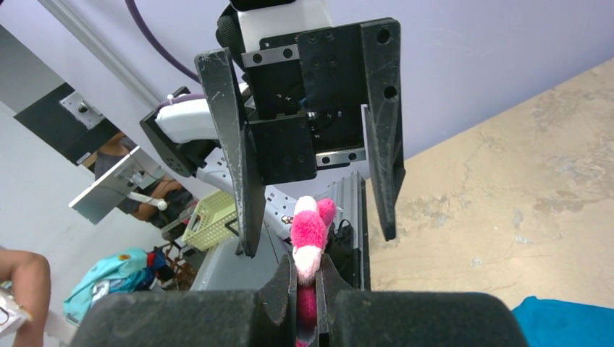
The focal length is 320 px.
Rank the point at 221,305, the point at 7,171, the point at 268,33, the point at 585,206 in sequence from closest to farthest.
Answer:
the point at 221,305, the point at 268,33, the point at 585,206, the point at 7,171

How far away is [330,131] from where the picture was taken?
0.225 m

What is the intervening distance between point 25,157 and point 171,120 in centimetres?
267.5

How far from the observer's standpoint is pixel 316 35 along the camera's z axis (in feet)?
0.616

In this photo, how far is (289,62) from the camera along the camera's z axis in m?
0.208

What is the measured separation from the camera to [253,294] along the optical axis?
0.042 meters

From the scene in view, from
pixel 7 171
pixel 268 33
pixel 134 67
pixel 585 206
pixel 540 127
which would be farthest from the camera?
pixel 7 171

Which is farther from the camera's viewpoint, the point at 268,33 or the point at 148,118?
the point at 148,118

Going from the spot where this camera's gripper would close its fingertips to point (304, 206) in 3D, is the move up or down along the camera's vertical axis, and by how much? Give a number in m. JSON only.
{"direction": "up", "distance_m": 0.023}

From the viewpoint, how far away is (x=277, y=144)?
219mm

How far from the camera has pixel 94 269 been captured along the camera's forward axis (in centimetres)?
120.0

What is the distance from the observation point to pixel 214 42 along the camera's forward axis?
27.47 inches

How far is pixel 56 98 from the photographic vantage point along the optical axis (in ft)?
3.546

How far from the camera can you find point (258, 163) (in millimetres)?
222

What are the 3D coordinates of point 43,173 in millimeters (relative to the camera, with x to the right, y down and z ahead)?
(-2032, -33, 2346)

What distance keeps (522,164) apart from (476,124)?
0.207m

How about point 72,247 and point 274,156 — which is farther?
point 72,247

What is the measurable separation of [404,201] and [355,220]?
11.9 cm

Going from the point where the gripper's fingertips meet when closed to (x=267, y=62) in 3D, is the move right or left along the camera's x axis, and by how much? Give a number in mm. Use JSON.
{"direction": "left", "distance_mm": 27}

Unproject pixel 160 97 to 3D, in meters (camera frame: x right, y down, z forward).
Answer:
(-0.387, -0.204, 0.794)

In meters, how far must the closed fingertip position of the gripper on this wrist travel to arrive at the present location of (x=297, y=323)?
0.043

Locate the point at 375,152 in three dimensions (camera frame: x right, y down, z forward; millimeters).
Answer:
(34, -14, 171)

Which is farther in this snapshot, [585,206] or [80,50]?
[80,50]

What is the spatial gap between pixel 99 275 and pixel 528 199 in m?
1.365

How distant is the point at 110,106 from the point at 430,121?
34.56 inches

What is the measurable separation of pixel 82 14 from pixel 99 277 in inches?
36.27

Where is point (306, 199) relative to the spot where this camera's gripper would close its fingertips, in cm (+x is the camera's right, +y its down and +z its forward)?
(0.0, -2.6, 0.0)
